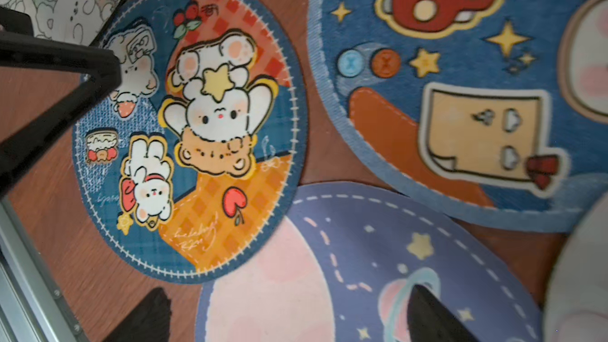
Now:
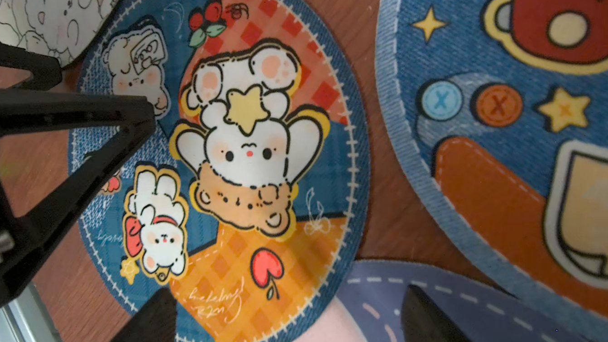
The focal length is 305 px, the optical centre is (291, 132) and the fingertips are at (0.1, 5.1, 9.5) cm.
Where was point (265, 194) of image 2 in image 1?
[232, 145]
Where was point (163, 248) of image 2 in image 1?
[153, 200]
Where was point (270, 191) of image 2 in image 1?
[236, 142]
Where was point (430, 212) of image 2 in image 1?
[347, 143]
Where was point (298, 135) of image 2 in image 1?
[255, 98]
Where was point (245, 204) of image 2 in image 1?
[217, 155]
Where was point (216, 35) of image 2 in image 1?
[194, 28]
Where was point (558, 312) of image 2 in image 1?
[429, 200]
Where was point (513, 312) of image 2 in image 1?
[402, 205]
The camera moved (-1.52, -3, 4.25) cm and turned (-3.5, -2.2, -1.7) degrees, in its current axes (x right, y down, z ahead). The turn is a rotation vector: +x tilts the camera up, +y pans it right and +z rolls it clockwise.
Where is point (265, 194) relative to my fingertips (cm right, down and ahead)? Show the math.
Match in image 1: (232, 145)
Lens distortion: small
Corrected for the turn = (232, 145) rotated by (3.5, 2.2, 1.7) degrees = (244, 125)
Parallax in y = 125 - 194 = -69 px
Pixels from centre = 125 - 132 = -7 px
Depth = (focal length * move down - pixels from centre * move ahead) / parallax = (305 * (-3) - (-7) * 4.25) / (-69) = (-915 - (-29.75)) / (-69) = -885.25 / (-69) = 12.8 cm
Right of the camera ≈ -1.1 cm
Down from the camera ≈ 2.4 cm
Offset = (right, down, depth) - fingertips = (-1.1, 2.4, 12.8) - (0.1, 5.1, 9.5) = (-1.2, -2.7, 3.3) cm
Is that point where the fingertips would close? no
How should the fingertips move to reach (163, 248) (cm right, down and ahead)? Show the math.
Match in image 1: (153, 200)
Lens distortion: small
Corrected for the turn = (153, 200) rotated by (3.5, 2.2, 1.7) degrees = (167, 176)
Parallax in y = 176 - 248 = -72 px
Pixels from centre = 176 - 132 = 44 px
Depth = (focal length * move down - pixels from centre * move ahead) / parallax = (305 * (-3) - 44 * 4.25) / (-72) = (-915 - 187) / (-72) = -1102 / (-72) = 15.3 cm
Right of the camera ≈ -6.4 cm
Down from the camera ≈ 5.4 cm
Offset = (right, down, depth) - fingertips = (-6.4, 5.4, 15.3) - (0.1, 5.1, 9.5) = (-6.5, 0.3, 5.8) cm
Is that point where the fingertips would close? no
